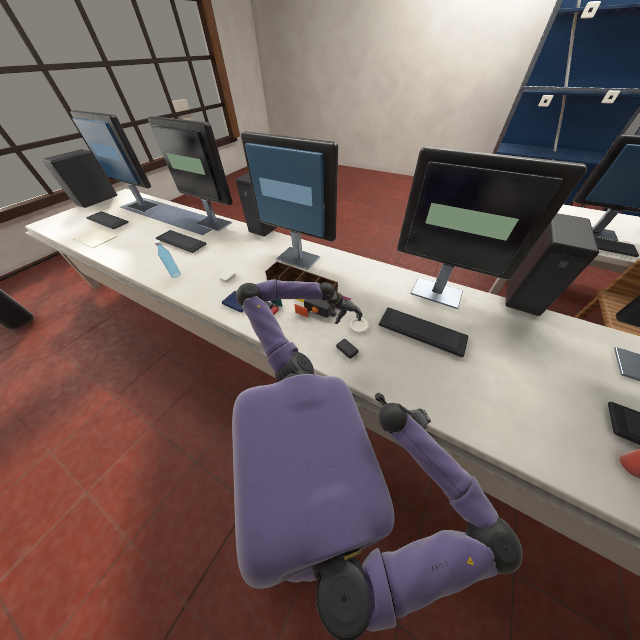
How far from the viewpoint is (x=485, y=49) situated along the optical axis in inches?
136.27

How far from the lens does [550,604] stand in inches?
45.87

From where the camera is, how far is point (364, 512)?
523 mm

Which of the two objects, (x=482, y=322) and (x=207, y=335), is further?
(x=207, y=335)

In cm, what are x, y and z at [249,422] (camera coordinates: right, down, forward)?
(-17.5, 25.4, 61.2)

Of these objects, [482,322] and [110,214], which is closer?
[482,322]

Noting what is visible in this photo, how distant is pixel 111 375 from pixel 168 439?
2.797 feet

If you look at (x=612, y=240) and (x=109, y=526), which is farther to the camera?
(x=612, y=240)

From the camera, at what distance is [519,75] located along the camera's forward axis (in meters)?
3.462

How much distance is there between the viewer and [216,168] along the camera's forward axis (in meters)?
1.745

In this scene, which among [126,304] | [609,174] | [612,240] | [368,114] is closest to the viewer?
[609,174]

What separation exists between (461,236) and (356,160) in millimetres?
5047

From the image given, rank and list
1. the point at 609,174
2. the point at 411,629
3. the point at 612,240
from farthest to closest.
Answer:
the point at 612,240 > the point at 609,174 > the point at 411,629

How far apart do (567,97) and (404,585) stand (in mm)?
5081

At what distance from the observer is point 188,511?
1.434 meters

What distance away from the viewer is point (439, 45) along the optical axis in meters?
3.646

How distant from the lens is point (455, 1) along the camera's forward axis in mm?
3324

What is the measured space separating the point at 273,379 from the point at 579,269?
192.6 centimetres

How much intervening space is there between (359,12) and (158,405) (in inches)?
238.18

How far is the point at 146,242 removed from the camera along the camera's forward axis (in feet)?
6.671

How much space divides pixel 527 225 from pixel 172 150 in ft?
7.403

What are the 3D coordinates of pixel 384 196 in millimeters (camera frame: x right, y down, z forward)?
(1125, -2154, 4304)

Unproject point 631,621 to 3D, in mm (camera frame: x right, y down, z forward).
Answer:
(1421, 1375, 1125)
